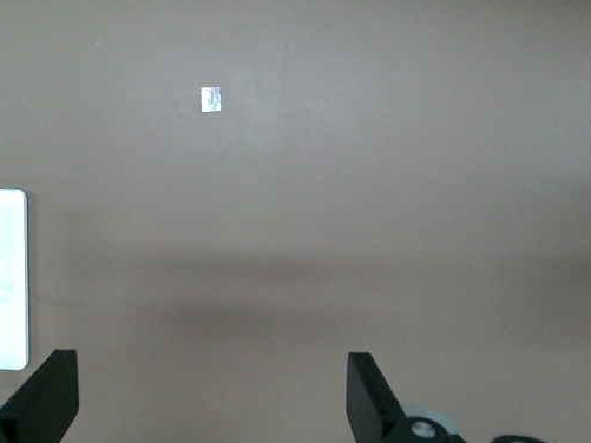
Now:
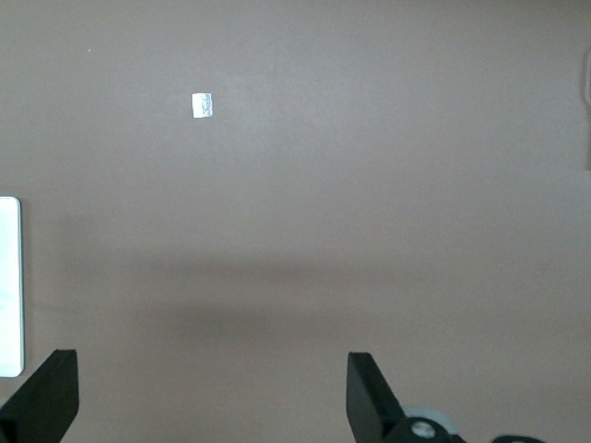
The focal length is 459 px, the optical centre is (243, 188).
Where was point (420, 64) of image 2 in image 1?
[431, 60]
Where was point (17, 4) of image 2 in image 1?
out of view
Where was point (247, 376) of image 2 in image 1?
[252, 372]
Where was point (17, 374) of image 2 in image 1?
[22, 367]
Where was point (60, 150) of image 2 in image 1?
[67, 143]
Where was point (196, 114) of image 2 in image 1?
[204, 108]
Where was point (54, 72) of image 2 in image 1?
[62, 64]
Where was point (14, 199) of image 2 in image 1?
[21, 192]
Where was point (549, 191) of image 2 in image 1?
[559, 190]
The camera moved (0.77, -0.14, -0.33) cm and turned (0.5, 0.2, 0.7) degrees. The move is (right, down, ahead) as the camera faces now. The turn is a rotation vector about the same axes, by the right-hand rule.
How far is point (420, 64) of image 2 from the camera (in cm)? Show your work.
In image 1: (431, 60)
Lens distortion: small
With the camera's turn undone = (431, 60) rotated by (-0.5, -0.2, -0.7) degrees = (427, 62)
Parallax in x = 427 − 420 = 7 px, too small to triangulate
Depth by eye ≈ 57.0 cm
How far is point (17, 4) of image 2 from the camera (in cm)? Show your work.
In image 1: out of view, so can't triangulate
Depth by eye ≈ 58.0 cm
